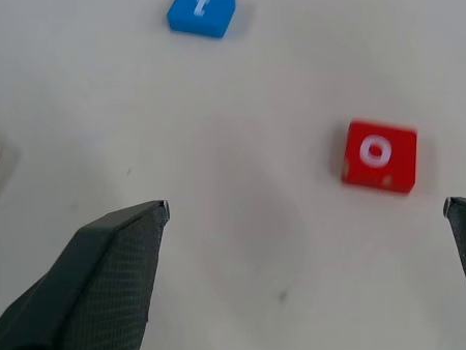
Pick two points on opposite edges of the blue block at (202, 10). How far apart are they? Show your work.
True span ≈ 3.7 cm
Opposite edges: (172, 5), (232, 15)
Apparent span = √((232 - 172)² + (15 - 5)²) = 61 px
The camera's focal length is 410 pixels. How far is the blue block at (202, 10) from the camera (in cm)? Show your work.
Depth = focal length · true span / apparent span = 410 · 3.7 / 61 = 24.9 cm
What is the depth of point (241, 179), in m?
0.20
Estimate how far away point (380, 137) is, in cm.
19.7
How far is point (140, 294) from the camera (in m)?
0.09
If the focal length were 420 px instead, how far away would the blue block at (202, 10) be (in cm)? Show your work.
Depth = focal length · true span / apparent span = 420 · 3.7 / 61 = 25.5 cm
